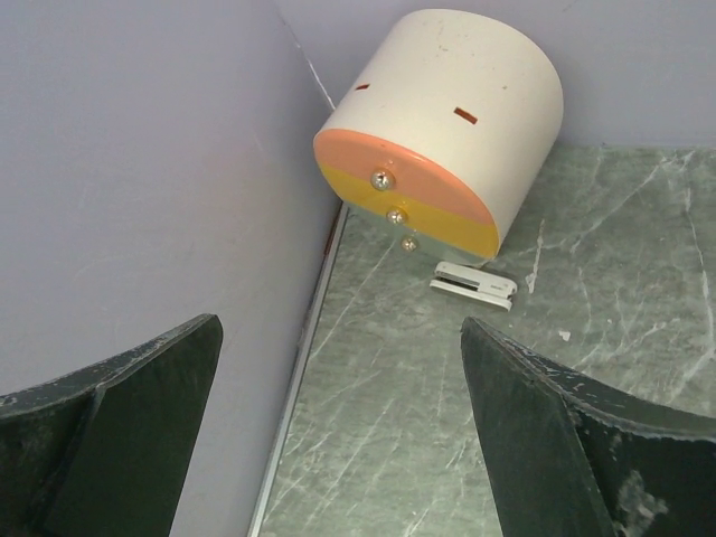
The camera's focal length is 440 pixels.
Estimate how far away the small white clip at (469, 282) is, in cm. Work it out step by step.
Real span ≈ 10.1 cm
Opposite edges: (434, 272), (511, 295)
Span in the image = √((511 − 434)² + (295 − 272)²) = 80 px
Depth = focal length × real span ÷ span in the image = 440 × 10.1 ÷ 80 = 55.5 cm
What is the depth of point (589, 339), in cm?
51.9
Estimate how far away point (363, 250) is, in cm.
65.5
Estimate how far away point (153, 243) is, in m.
0.386
